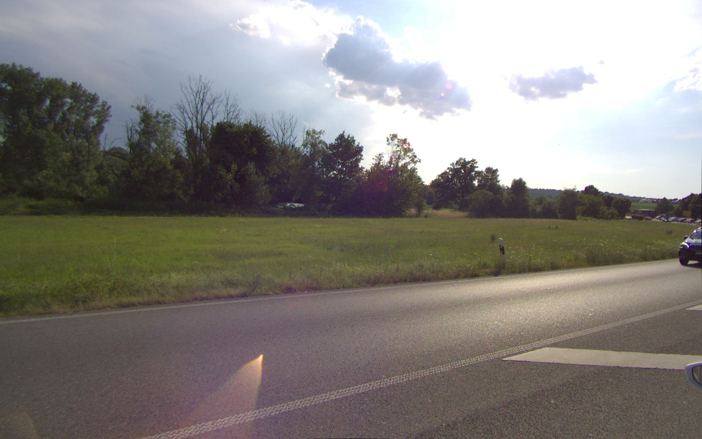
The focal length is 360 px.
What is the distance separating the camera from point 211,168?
141 ft

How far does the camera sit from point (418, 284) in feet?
26.9

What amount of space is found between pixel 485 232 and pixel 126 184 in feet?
112

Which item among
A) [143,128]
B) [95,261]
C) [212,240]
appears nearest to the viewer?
[95,261]

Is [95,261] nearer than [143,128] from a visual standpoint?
Yes

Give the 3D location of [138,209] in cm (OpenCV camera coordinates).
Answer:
(-2156, -119, 3604)

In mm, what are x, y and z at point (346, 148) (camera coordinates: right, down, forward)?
(-1195, -11794, 59944)

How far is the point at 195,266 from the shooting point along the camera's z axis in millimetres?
10353

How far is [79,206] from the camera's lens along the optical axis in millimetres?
34164

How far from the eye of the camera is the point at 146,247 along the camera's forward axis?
13.6 metres

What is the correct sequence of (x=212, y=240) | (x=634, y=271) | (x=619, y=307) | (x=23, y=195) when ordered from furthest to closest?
(x=23, y=195) → (x=212, y=240) → (x=634, y=271) → (x=619, y=307)

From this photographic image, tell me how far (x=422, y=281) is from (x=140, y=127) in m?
41.0

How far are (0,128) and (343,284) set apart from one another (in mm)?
43834

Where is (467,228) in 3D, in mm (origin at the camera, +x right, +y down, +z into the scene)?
(8637, 422, 27274)

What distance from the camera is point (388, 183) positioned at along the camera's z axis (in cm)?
5739

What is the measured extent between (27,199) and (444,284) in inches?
1633

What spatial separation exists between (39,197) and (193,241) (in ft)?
103

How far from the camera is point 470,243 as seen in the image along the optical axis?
18.3 metres

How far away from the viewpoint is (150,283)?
267 inches

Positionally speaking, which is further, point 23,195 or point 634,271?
point 23,195

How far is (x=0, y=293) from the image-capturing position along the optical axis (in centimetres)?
543

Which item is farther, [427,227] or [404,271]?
[427,227]

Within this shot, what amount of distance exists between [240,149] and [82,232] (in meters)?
32.8
